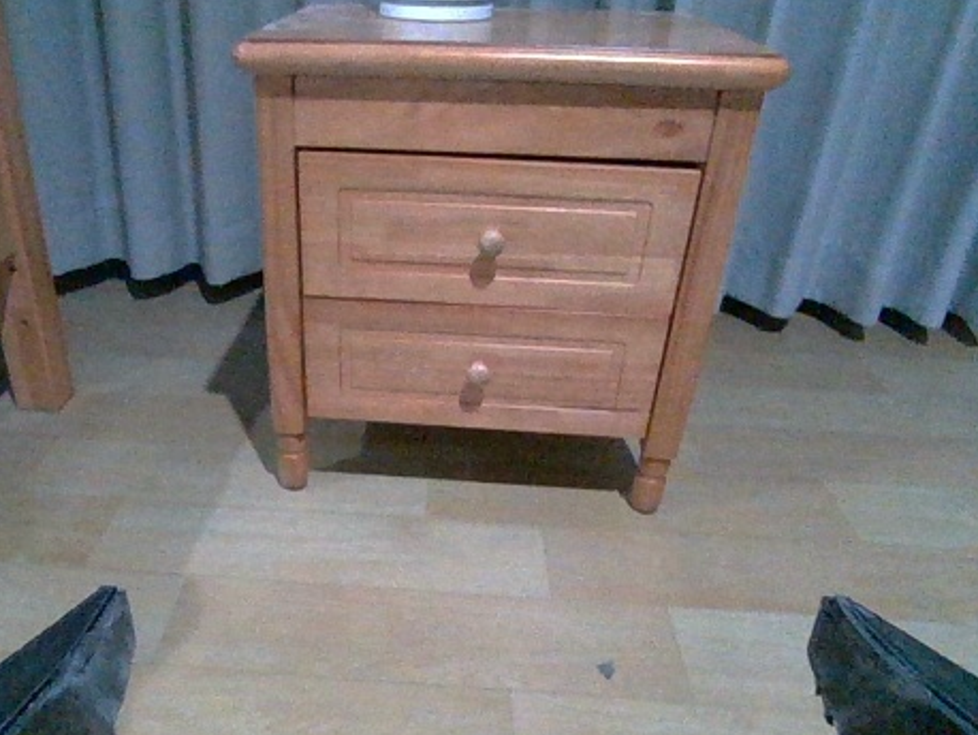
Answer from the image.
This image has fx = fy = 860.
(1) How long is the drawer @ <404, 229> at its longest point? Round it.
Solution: Based on the photo, the length of the drawer @ <404, 229> is estimated at 36 centimeters.
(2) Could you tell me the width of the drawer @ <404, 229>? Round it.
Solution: Width-wise, the drawer @ <404, 229> comes in at 14 centimeters.
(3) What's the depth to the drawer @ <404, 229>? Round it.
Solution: The range from the camera to the drawer @ <404, 229> is 81 centimeters.
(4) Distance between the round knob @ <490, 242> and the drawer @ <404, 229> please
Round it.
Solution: Straight-line distance, the round knob @ <490, 242> to the drawer @ <404, 229>: 8 centimeters.
